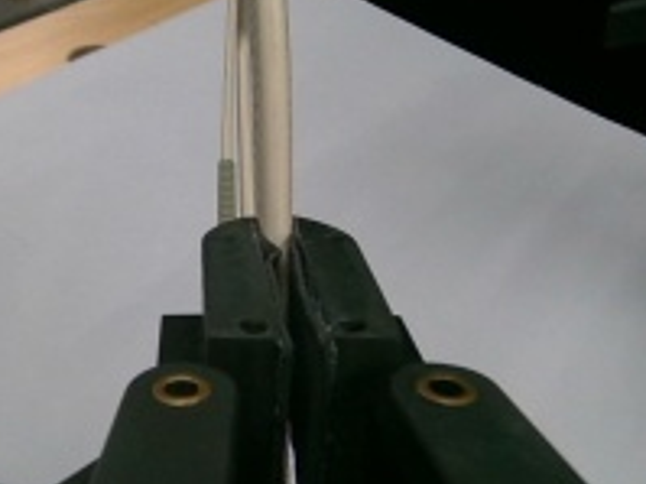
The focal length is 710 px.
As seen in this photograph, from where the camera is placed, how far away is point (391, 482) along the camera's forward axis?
0.261 ft

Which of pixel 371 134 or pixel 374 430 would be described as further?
pixel 371 134

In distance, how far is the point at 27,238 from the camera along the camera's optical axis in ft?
1.297

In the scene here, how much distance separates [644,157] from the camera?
59.4cm

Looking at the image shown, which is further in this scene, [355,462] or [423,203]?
[423,203]

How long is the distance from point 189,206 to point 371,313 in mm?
373

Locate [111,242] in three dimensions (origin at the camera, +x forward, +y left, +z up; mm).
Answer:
(410, 127, 0)

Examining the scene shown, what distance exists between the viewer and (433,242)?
1.554ft

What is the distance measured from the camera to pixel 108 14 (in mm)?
617

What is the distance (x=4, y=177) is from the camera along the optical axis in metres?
0.425

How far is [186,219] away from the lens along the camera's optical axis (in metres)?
0.437

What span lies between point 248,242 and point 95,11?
588 millimetres

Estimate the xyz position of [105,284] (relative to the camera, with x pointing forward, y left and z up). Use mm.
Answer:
(387, 124, -24)

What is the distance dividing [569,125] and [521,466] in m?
0.581

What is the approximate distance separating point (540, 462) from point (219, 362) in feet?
0.110

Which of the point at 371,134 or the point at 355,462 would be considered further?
the point at 371,134

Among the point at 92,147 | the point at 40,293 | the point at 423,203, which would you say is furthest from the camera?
the point at 423,203

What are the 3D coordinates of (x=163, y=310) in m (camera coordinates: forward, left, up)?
(0.384, 0.089, -0.038)

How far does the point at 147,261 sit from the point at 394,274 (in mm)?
151

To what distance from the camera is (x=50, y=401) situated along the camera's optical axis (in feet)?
1.080

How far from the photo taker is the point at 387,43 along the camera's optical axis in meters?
0.642

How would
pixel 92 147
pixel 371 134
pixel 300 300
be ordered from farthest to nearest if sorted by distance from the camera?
pixel 371 134 > pixel 92 147 > pixel 300 300
